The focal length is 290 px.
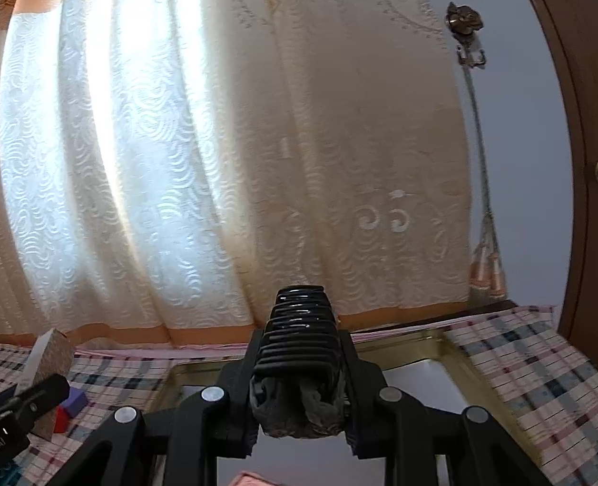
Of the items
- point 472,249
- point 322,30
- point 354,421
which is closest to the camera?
point 354,421

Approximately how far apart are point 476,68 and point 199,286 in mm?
540

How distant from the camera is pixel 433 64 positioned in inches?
11.01

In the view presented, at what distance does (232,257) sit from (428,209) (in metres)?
0.254

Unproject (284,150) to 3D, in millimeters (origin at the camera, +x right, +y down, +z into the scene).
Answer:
(-16, -105, 321)

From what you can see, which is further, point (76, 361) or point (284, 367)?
point (76, 361)

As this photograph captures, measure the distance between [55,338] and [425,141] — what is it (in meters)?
0.403

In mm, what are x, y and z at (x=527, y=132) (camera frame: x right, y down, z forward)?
(395, -201, 366)

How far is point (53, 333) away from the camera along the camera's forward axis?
0.452 ft

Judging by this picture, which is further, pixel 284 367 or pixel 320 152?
pixel 320 152

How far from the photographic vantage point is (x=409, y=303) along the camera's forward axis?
1.245ft

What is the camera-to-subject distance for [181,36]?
293 millimetres

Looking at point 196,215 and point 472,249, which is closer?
point 196,215

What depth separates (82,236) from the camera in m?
0.352

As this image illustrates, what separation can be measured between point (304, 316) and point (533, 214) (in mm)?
516

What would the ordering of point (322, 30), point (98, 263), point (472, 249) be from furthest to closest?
point (472, 249) → point (98, 263) → point (322, 30)

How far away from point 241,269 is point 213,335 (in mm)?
111

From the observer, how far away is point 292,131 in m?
0.315

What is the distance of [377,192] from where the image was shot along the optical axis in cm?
32.9

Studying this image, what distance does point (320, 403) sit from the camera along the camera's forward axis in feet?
0.232

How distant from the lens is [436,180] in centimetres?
32.5

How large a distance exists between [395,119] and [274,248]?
212mm

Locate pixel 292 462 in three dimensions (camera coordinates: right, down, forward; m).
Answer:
(-0.005, 0.175, 0.186)
